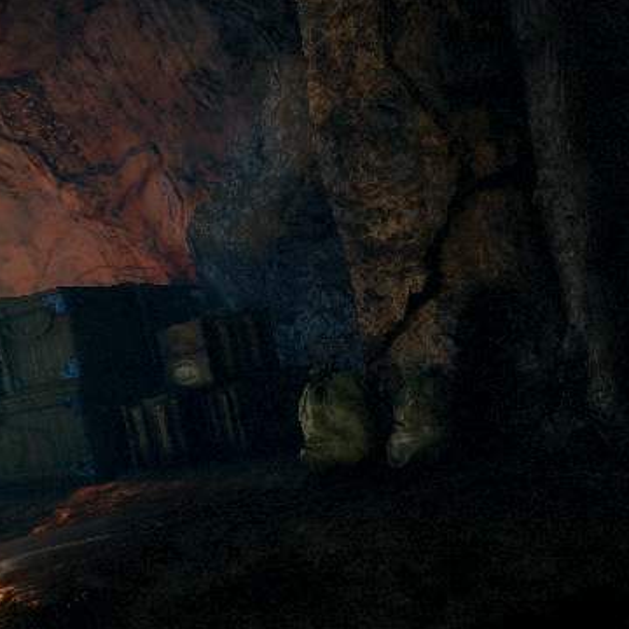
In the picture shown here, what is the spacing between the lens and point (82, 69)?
765 centimetres

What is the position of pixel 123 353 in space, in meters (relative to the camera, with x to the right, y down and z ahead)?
(-1.87, 0.41, 5.92)

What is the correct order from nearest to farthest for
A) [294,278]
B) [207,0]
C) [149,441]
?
[149,441], [207,0], [294,278]

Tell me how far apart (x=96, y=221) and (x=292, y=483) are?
6.40 meters

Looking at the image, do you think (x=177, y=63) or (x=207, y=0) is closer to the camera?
(x=207, y=0)

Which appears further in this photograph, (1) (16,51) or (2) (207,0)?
(1) (16,51)

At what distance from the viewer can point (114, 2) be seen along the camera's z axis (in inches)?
269

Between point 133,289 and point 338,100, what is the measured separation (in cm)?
343

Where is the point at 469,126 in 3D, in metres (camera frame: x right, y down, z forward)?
(0.89, -1.06, 3.15)

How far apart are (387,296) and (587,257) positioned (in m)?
1.29

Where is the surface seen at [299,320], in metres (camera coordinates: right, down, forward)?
(-0.14, 0.09, 7.12)

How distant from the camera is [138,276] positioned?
31.0 ft

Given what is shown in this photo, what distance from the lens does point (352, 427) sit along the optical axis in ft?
11.2

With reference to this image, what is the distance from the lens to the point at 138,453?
5.40 metres

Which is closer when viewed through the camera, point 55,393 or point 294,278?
point 55,393

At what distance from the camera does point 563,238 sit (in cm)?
282

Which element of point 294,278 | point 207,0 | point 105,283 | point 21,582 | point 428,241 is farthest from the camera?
point 105,283

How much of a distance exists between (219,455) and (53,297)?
2061mm

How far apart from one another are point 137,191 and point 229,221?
7.37ft

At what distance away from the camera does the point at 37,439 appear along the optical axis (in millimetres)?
5636

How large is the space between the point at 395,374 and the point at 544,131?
5.57 ft

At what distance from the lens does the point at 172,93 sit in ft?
24.7

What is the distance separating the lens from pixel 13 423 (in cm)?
576
